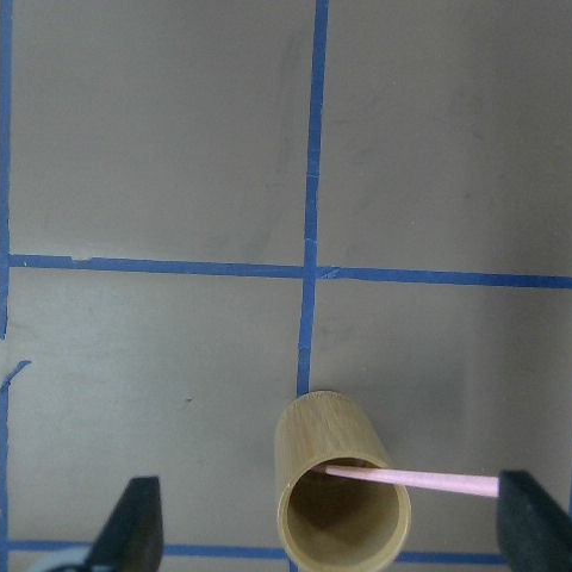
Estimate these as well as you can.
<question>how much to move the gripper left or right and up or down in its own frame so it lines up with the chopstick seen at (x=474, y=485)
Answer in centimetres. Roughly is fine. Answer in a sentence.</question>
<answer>It's 8cm to the right and 4cm down in the gripper's frame.</answer>
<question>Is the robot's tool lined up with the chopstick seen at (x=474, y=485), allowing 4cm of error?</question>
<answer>no</answer>
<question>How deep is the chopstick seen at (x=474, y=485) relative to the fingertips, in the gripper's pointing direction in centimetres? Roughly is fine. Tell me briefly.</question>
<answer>Looks like 10cm.</answer>
